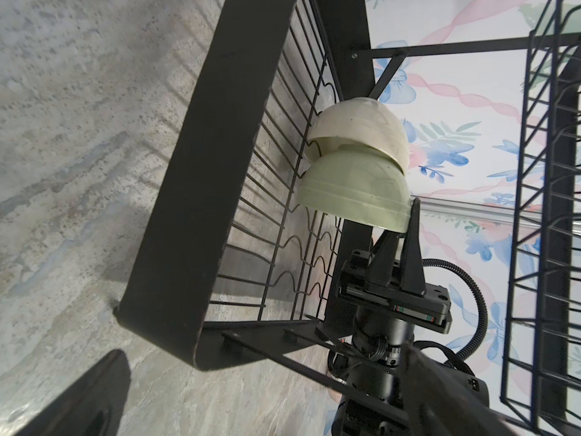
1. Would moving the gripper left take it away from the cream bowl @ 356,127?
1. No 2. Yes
2
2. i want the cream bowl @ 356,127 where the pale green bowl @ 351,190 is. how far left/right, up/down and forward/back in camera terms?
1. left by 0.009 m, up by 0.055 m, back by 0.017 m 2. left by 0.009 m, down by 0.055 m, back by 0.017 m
2
